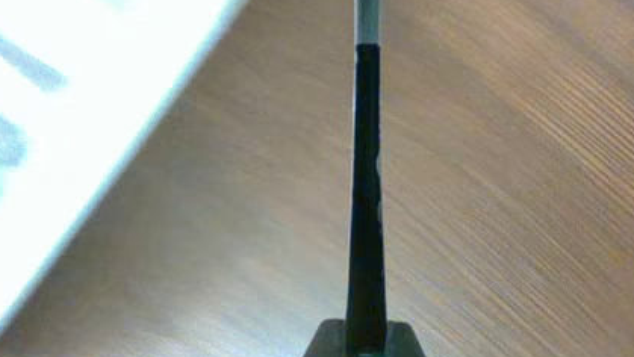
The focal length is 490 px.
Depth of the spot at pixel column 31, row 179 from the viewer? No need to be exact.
About 24 centimeters

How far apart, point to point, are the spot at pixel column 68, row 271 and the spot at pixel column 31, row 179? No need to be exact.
About 5 centimeters

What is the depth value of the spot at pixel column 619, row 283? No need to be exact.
About 22 centimeters

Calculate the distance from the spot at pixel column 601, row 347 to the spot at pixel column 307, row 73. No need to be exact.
About 19 centimeters

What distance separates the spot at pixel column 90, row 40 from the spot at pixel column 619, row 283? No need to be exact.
About 27 centimeters

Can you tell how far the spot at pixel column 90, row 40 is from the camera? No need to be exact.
About 23 centimeters

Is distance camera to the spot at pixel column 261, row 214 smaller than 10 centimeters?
No

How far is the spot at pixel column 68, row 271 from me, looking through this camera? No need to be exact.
About 24 centimeters

